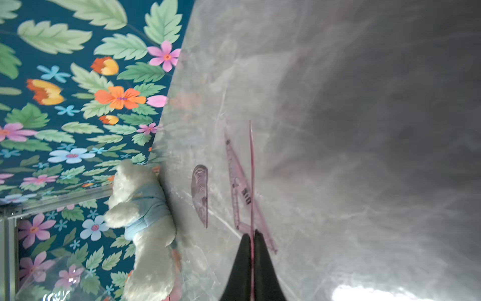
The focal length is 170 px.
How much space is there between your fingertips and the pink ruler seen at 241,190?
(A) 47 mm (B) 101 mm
(B)
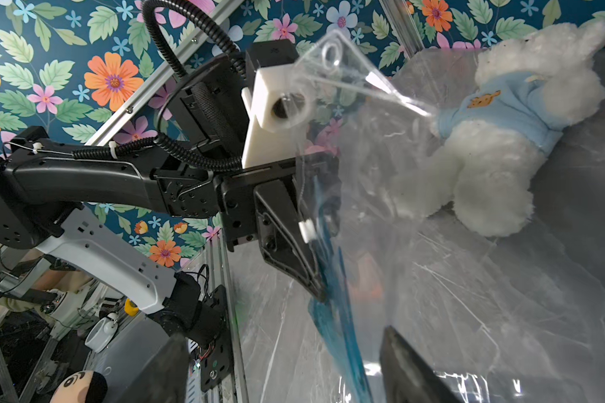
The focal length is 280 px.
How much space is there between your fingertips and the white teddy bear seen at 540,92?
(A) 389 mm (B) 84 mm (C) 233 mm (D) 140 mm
(A)
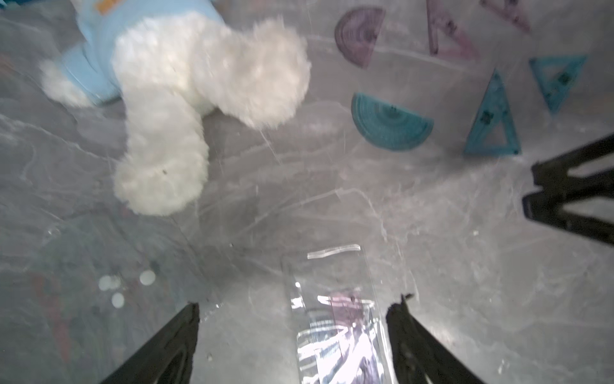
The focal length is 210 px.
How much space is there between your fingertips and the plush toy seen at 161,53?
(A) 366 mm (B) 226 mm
(B)
